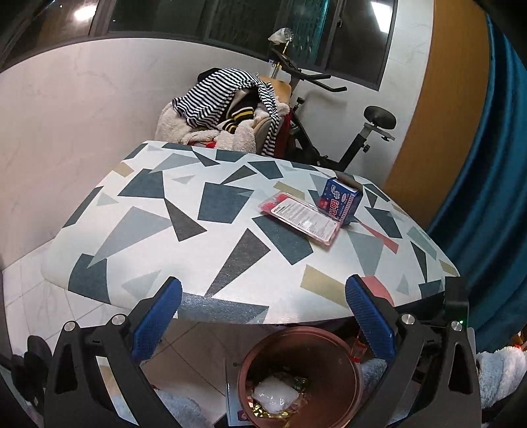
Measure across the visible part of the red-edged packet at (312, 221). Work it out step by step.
True span ≈ 16.0 cm
Edge pixels: (269, 198), (336, 234)
Span in pixels = √((336 − 269)² + (234 − 198)²) = 76 px
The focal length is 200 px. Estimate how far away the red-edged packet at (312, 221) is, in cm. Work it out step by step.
Distance = focal length × true span / span in pixels = 200 × 16.0 / 76 = 42.1 cm
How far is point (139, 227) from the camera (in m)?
0.301
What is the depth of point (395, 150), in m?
1.099
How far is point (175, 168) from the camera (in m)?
0.493
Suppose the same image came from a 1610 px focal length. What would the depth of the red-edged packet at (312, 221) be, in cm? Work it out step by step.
Distance = focal length × true span / span in pixels = 1610 × 16.0 / 76 = 338.9 cm
